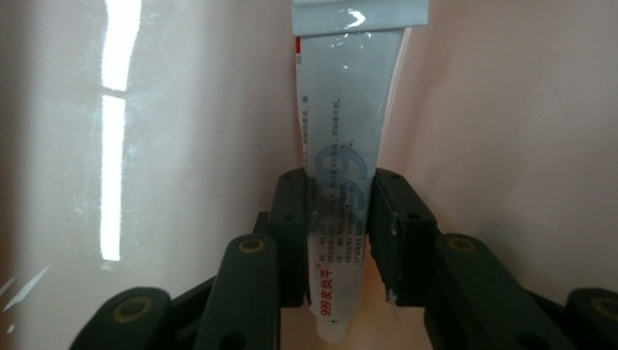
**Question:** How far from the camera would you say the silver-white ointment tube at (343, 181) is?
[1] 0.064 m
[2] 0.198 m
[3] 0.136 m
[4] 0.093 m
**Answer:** [4] 0.093 m

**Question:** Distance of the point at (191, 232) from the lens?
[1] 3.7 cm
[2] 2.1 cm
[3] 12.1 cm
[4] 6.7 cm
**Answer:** [3] 12.1 cm

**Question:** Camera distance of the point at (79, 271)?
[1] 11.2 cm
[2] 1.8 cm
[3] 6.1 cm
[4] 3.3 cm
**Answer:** [1] 11.2 cm

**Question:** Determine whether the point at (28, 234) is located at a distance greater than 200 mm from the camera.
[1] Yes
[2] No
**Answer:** [2] No

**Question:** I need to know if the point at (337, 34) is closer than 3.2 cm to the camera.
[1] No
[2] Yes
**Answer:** [1] No

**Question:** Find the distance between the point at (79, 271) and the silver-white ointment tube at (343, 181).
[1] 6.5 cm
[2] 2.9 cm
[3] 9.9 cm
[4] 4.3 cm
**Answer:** [3] 9.9 cm

